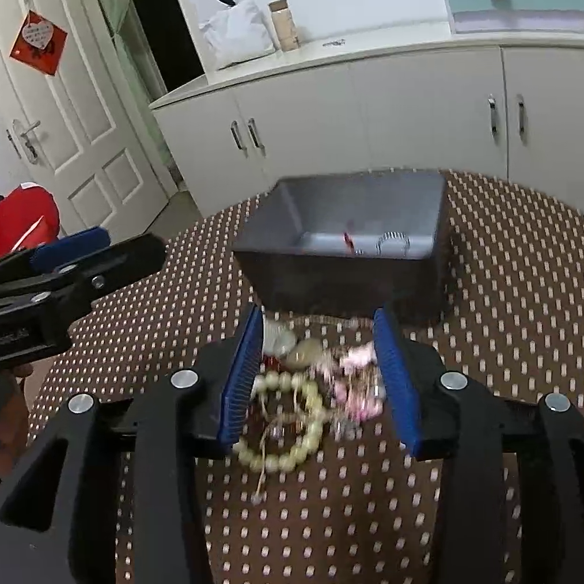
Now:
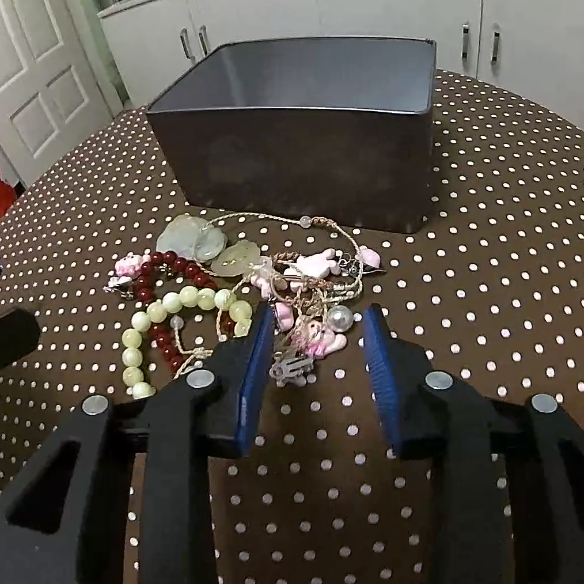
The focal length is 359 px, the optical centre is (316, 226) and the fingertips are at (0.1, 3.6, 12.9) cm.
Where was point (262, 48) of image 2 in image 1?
[312, 184]
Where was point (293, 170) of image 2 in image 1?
[343, 282]
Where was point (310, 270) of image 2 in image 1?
[358, 360]
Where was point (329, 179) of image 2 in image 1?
[370, 289]
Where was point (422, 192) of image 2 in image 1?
[439, 296]
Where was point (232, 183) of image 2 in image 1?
[298, 294]
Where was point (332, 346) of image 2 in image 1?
[373, 412]
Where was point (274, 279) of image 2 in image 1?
[333, 367]
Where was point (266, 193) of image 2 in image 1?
[324, 301]
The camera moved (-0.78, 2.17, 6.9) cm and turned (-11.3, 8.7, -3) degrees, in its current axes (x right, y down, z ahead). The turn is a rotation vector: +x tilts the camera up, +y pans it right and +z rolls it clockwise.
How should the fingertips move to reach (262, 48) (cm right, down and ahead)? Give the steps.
Match in image 1: (312, 184)
Lens distortion: too large to triangulate
Depth ~ 21.4 cm
Right of the camera ~ -3.5 cm
Down from the camera ~ -11.7 cm
Offset = (right, down, depth) - fingertips = (-3.5, -11.7, 21.4) - (0.1, 3.6, 12.9) = (-3.6, -15.3, 8.5) cm
If I closed now, would that point be between the fingertips? no
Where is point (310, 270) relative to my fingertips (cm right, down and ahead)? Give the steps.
Match in image 1: (358, 360)
Lens distortion: too large to triangulate
Depth ~ 15.8 cm
Right of the camera = (x - centre x) * depth / focal length = (310 - 316) * 15.8 / 359 = -0.3 cm
Down from the camera = (y - centre y) * depth / focal length = (270 - 226) * 15.8 / 359 = 1.9 cm
Offset = (right, down, depth) - fingertips = (-0.3, 1.9, 15.8) - (0.1, 3.6, 12.9) = (-0.4, -1.7, 2.9) cm
If I closed now, would that point be between the fingertips? no
